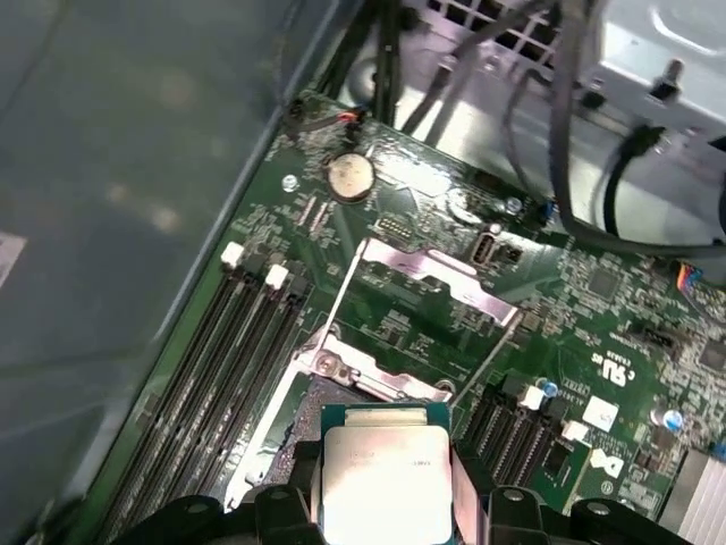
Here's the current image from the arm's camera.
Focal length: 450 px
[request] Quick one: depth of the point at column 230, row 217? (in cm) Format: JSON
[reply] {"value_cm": 20.3}
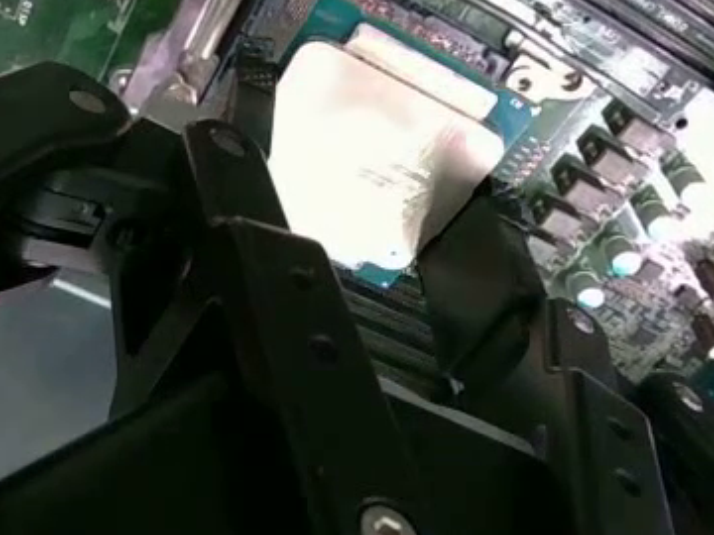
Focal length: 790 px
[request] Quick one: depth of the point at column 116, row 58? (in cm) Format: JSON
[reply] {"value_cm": 18.6}
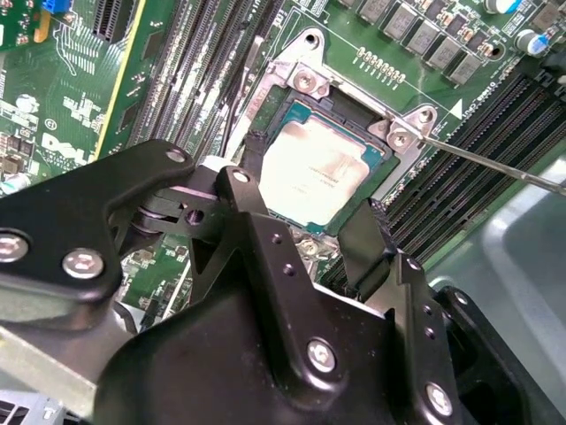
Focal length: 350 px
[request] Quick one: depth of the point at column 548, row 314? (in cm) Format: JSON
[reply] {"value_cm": 13.1}
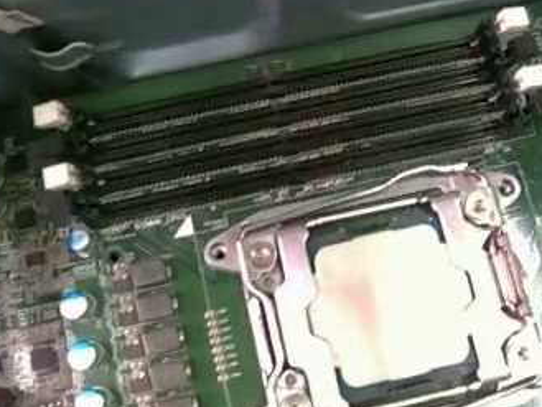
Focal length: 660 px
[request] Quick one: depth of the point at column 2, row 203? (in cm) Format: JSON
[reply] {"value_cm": 20.9}
